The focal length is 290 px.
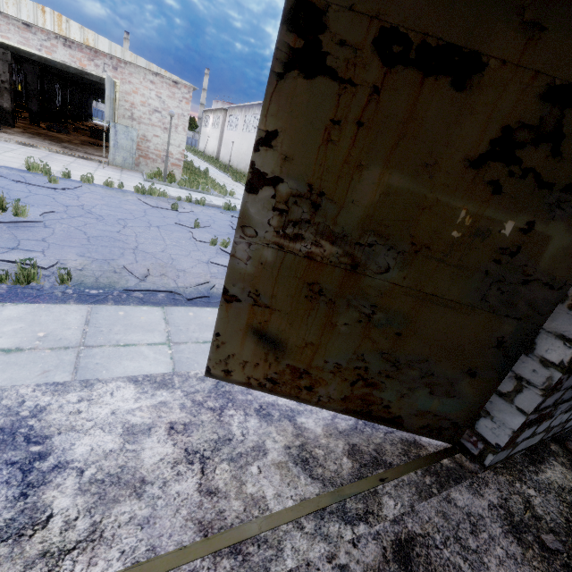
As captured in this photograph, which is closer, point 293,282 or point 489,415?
point 293,282

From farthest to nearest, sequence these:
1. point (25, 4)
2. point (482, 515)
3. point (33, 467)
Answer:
point (25, 4)
point (482, 515)
point (33, 467)

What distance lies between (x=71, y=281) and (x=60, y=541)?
3.94 metres

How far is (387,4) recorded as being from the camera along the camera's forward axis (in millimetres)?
1794

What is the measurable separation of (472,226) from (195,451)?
2.91 meters

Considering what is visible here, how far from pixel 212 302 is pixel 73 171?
11.1m

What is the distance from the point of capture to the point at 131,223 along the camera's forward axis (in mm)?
7926

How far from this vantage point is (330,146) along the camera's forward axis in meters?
2.11

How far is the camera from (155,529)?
70.3 inches

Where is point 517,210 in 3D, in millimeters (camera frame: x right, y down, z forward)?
(1766, -575, 2178)

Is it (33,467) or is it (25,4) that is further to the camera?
(25,4)

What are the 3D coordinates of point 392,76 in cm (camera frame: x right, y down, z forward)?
(72, -141, 193)

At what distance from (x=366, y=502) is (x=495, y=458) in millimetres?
1517

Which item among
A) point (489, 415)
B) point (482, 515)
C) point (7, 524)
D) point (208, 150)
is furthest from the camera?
point (208, 150)

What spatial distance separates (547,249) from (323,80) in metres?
2.15

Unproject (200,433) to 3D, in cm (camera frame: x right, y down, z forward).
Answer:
(-78, 135, 262)

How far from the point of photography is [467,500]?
2.55 metres

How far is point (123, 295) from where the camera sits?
4.67 m

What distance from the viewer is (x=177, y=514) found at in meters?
1.90

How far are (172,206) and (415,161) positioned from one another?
9.92 metres

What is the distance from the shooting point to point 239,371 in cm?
293

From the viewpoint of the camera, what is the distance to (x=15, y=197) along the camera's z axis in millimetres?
7312

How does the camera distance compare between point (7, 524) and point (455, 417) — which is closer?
point (7, 524)
